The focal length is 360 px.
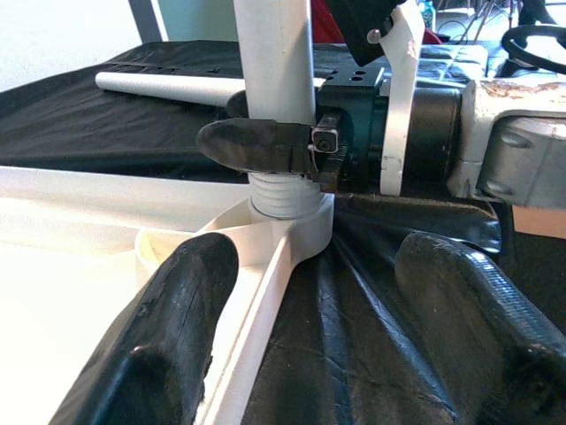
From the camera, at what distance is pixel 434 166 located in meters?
0.150

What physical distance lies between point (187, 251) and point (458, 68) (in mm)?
485

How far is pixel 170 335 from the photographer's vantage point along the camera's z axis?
0.061 m

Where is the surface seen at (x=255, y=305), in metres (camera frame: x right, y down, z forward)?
(-0.014, 0.039, 0.151)

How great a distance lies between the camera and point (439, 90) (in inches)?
5.94

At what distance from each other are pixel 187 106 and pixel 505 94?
366mm

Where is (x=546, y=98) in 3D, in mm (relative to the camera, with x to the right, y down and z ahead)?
(96, -43, 131)

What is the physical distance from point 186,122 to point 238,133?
0.260 metres

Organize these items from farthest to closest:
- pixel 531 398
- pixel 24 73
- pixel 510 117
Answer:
pixel 24 73 > pixel 510 117 > pixel 531 398

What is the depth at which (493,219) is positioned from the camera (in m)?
0.231

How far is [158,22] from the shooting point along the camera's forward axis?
2.741 ft

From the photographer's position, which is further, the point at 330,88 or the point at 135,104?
the point at 135,104

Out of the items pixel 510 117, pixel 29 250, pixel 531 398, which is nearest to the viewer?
pixel 531 398

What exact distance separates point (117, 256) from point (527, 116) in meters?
0.227

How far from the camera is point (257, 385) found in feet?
0.514

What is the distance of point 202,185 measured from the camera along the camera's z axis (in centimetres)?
22.2

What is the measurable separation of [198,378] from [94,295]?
0.522ft

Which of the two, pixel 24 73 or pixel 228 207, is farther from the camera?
pixel 24 73

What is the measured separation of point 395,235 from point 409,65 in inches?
4.41

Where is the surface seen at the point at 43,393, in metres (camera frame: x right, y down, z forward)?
(-0.112, 0.082, 0.162)

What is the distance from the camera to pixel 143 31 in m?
0.809

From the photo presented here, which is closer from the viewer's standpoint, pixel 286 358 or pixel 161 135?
pixel 286 358

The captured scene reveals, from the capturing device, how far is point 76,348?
176 millimetres
